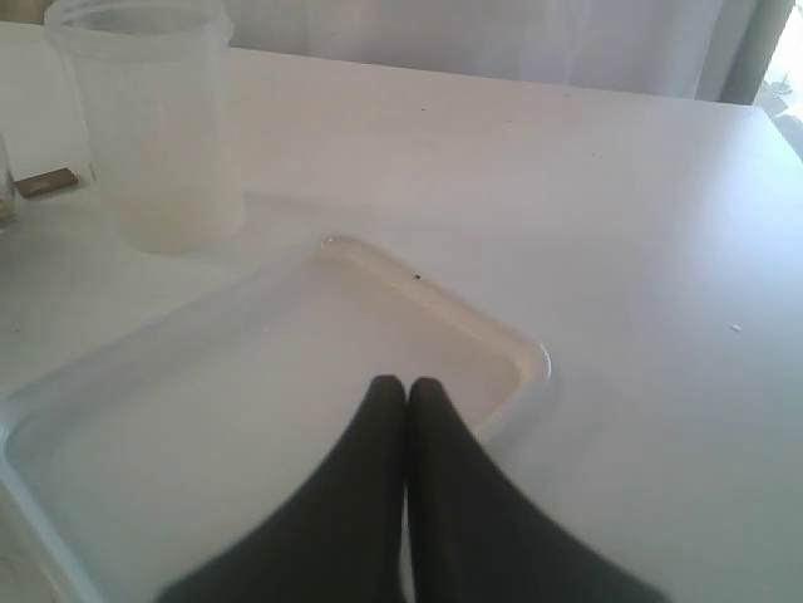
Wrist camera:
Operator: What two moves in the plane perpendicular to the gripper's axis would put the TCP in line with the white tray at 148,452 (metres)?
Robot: It's 0.107m left and 0.090m down in the gripper's frame.
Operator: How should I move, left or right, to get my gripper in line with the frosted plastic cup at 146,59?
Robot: Left for the frosted plastic cup at 146,59.
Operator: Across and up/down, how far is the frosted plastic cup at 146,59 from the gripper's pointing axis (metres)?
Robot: You'd move 0.121m left and 0.066m up.
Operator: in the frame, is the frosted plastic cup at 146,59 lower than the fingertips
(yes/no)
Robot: No.
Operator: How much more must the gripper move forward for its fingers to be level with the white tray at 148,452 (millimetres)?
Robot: Still 123mm.
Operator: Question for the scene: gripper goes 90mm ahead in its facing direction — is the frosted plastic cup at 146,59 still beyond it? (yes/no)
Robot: yes
